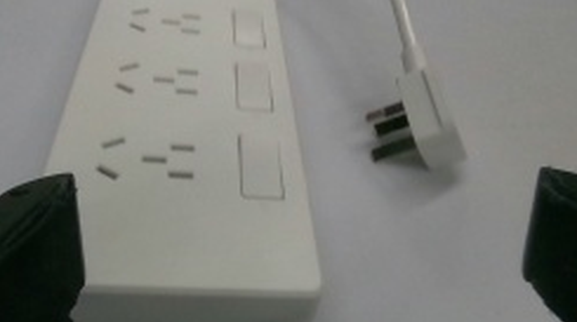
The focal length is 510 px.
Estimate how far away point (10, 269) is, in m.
0.069
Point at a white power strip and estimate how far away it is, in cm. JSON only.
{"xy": [177, 149], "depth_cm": 17.4}
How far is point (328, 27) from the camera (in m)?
0.295
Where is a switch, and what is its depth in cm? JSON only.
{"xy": [257, 146], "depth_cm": 18.0}
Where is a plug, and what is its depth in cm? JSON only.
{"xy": [413, 123], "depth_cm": 19.8}
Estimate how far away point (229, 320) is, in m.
0.147
